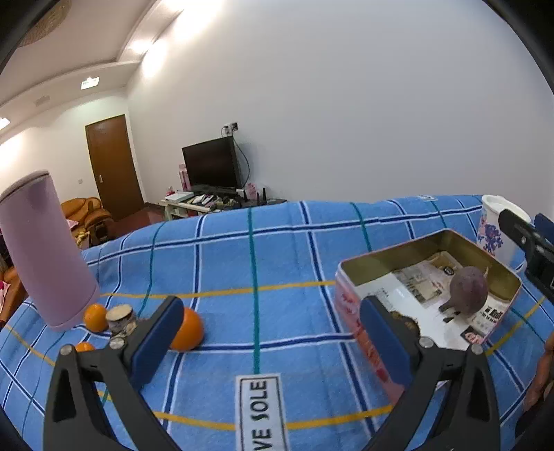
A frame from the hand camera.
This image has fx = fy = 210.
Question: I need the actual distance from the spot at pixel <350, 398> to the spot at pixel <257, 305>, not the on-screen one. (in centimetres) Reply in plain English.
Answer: The distance separating the spot at pixel <350, 398> and the spot at pixel <257, 305> is roughly 14.1 cm.

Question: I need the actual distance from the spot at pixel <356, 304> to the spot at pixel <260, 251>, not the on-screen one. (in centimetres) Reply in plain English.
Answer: The distance separating the spot at pixel <356, 304> and the spot at pixel <260, 251> is roughly 14.8 cm.

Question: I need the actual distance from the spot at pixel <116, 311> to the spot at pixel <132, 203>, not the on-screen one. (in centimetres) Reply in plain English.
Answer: The distance separating the spot at pixel <116, 311> and the spot at pixel <132, 203> is roughly 448.8 cm.

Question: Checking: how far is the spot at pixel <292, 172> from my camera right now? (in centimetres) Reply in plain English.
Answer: The distance from the camera to the spot at pixel <292, 172> is 147.7 cm.

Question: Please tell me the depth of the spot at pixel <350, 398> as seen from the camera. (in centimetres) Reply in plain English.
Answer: In camera coordinates, the spot at pixel <350, 398> has a depth of 11.9 cm.

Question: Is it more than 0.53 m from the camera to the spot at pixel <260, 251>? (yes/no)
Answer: no

